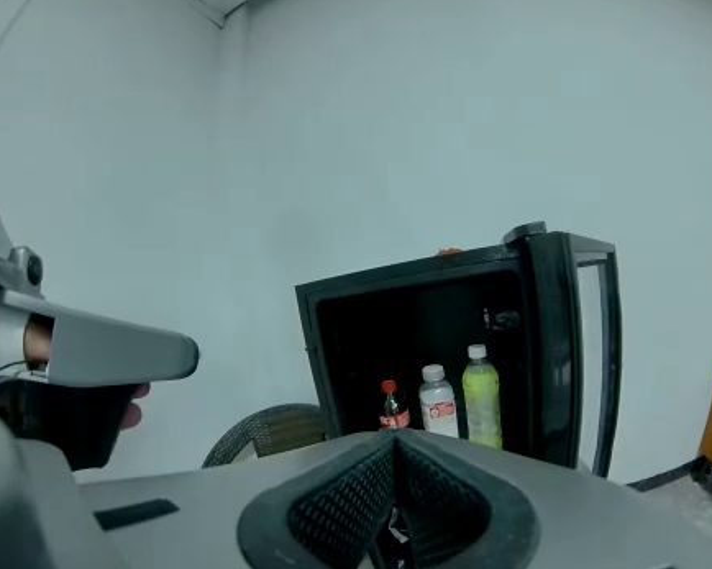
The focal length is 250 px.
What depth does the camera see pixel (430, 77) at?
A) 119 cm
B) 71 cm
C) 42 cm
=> B
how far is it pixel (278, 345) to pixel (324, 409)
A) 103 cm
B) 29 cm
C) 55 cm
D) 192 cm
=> C
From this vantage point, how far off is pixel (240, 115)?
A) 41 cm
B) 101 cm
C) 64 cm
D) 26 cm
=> B
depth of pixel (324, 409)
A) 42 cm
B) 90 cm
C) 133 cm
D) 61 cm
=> A
